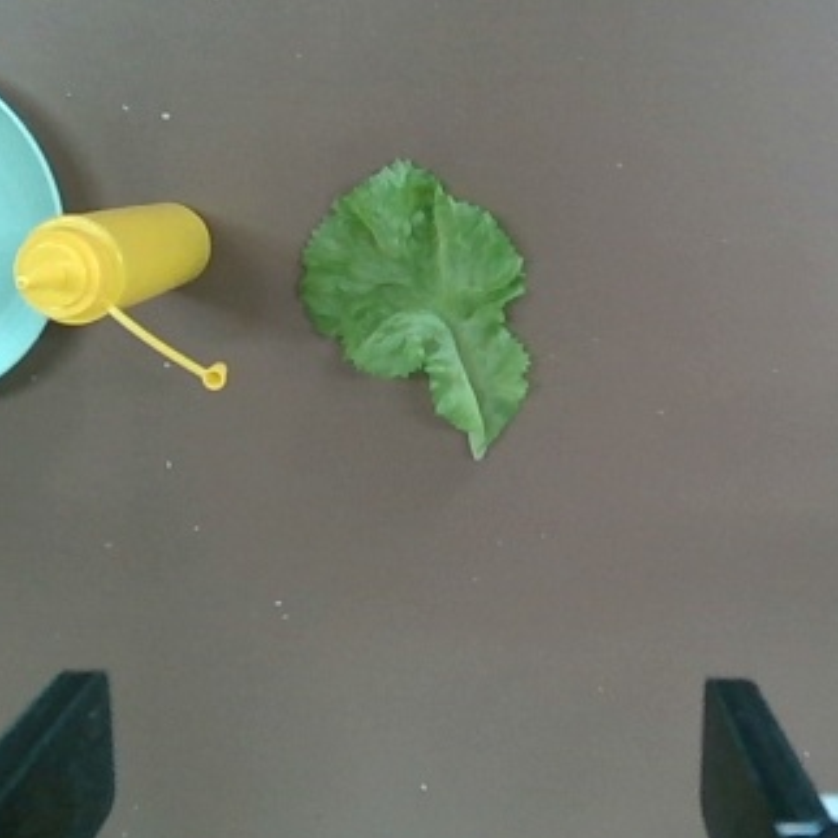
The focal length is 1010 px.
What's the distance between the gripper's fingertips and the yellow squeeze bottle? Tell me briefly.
approx 31.9 centimetres
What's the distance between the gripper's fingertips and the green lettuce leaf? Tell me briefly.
approx 41.4 centimetres
